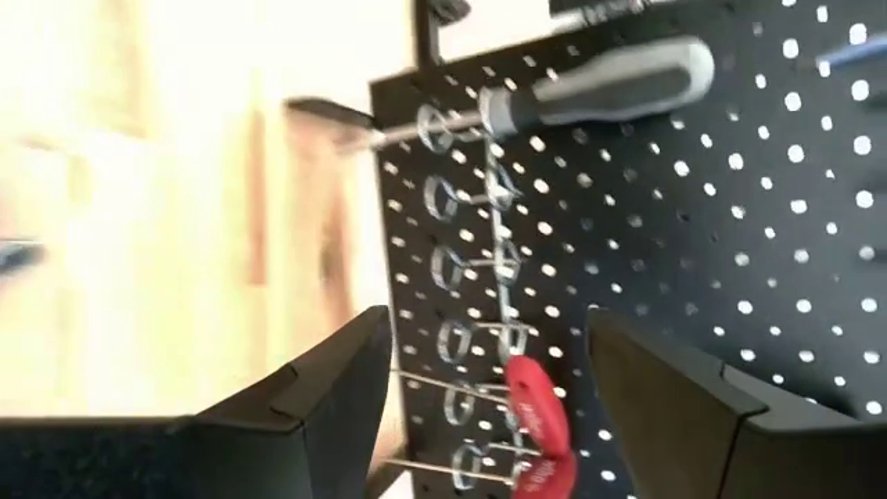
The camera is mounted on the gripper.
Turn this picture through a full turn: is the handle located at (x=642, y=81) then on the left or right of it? right
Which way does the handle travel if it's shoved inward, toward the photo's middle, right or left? left
